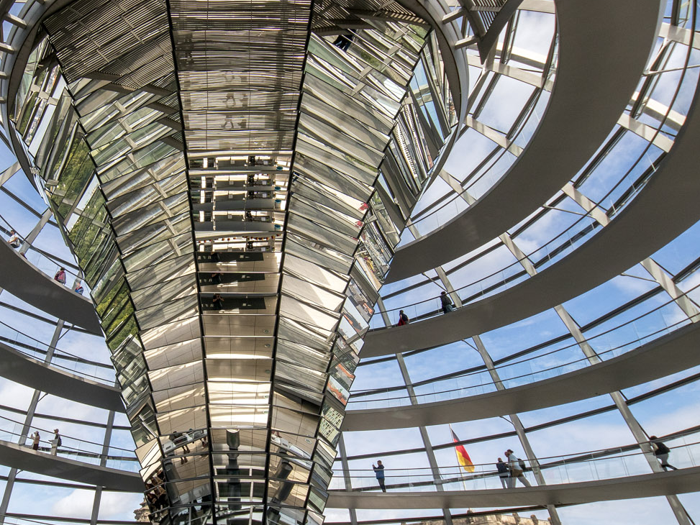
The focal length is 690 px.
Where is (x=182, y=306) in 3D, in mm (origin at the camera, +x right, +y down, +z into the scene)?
(-3309, 872, 13231)

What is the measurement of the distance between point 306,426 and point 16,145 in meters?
8.62

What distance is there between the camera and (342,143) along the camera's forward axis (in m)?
12.8

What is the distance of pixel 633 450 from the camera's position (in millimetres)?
23167

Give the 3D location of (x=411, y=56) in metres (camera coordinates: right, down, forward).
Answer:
(1.01, -3.63, 12.72)

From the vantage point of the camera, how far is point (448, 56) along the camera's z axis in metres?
13.5

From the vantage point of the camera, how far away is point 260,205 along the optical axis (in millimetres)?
12646

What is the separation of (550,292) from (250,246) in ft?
40.0

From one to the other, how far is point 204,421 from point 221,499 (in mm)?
1593

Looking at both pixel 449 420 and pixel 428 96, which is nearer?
pixel 428 96

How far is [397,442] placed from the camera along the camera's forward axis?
30.8 meters

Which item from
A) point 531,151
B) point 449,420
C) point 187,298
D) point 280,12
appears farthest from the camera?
point 449,420

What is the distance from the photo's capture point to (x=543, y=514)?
26.7 metres

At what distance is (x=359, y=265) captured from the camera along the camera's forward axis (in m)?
14.2

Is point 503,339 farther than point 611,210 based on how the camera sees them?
Yes

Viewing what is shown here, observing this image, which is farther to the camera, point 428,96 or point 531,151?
point 531,151

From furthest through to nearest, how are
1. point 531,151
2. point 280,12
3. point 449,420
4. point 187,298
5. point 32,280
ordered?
point 449,420
point 32,280
point 531,151
point 187,298
point 280,12

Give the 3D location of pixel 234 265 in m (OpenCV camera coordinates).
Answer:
(-2.23, 0.05, 13.01)

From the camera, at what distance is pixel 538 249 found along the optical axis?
80.4 ft

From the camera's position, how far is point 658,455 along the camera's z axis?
22316mm

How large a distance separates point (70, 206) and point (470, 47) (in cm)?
825

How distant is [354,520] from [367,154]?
65.1 ft

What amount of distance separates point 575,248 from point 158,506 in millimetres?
13197
